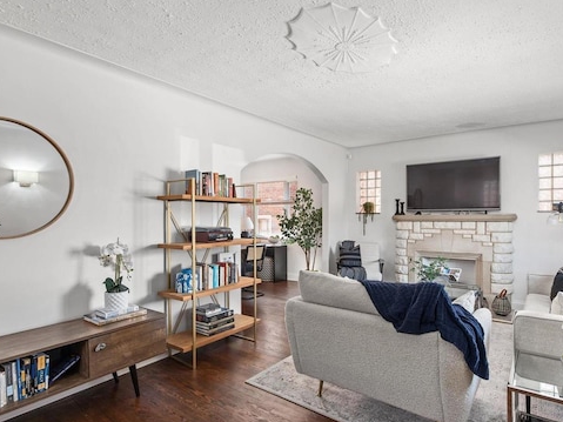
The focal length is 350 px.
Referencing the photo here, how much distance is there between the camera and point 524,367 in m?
1.91

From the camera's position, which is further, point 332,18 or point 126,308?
point 126,308

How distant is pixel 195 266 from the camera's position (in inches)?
122

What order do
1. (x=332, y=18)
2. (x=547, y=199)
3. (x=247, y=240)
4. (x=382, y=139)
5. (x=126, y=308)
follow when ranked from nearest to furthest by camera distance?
(x=332, y=18)
(x=126, y=308)
(x=247, y=240)
(x=547, y=199)
(x=382, y=139)

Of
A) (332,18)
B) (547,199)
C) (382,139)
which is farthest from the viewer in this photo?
(382,139)

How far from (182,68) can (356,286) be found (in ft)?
7.23

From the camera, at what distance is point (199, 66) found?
2898 millimetres

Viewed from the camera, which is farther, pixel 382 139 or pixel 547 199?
pixel 382 139

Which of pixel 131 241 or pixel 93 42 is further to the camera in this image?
pixel 131 241

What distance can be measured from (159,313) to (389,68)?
107 inches

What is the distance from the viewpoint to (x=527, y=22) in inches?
87.3

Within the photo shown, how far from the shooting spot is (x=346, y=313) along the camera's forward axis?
2.22 meters

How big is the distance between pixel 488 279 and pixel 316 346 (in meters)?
3.66

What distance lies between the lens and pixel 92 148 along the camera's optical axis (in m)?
2.79

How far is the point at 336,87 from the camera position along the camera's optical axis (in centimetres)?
338

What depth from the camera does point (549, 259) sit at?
15.1 feet

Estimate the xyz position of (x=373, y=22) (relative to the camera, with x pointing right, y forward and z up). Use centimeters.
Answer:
(58, 224, 118)

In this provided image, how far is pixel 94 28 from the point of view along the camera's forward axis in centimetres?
234

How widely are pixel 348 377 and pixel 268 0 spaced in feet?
7.67

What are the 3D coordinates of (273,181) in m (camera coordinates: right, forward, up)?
(-0.17, 7.46, 0.61)

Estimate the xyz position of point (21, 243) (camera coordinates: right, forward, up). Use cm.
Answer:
(-175, 241, -22)

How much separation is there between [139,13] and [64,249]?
1710 millimetres

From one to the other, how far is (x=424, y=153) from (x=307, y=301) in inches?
160
